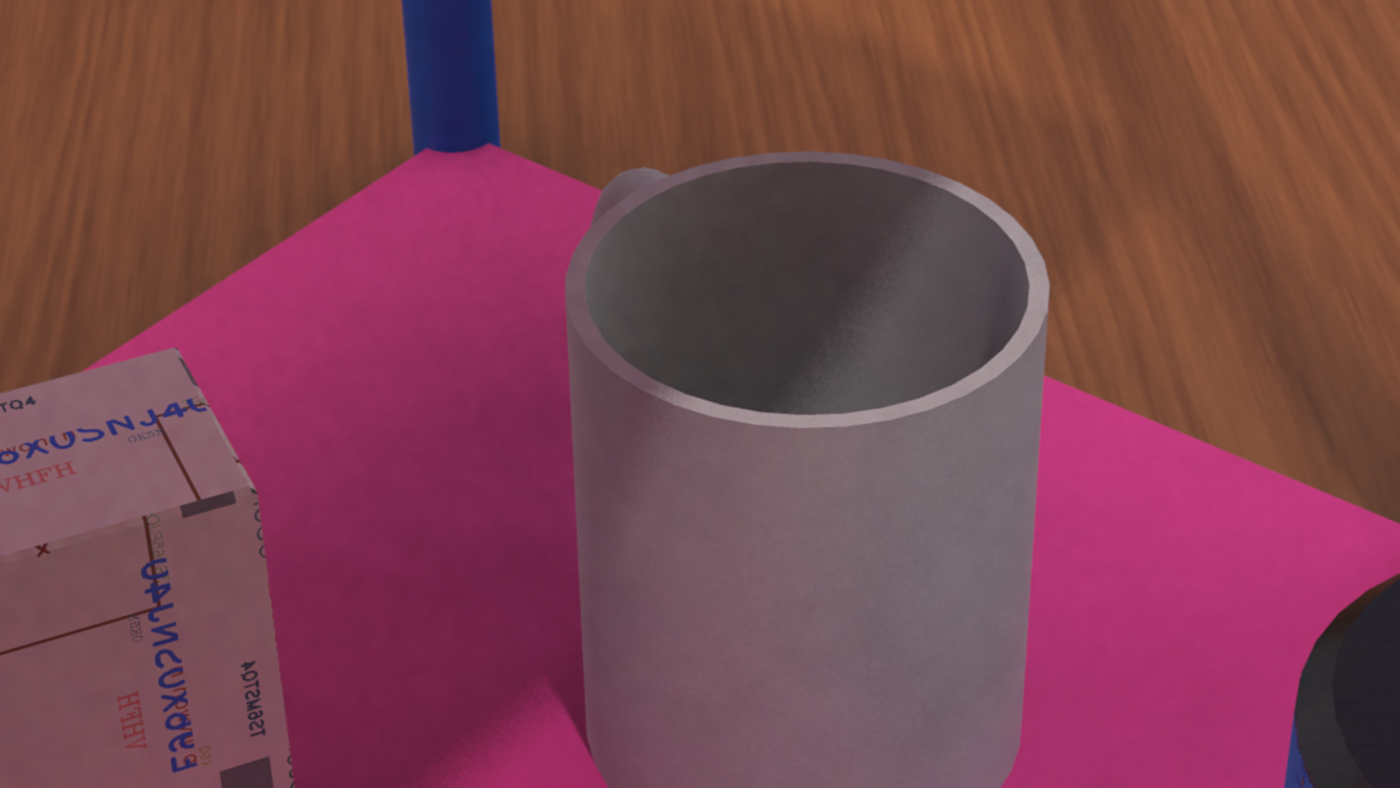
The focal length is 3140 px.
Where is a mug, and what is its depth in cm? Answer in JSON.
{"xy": [804, 528], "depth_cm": 45.6}
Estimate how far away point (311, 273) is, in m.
0.635
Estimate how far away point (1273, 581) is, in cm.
55.3
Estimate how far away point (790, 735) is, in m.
0.481
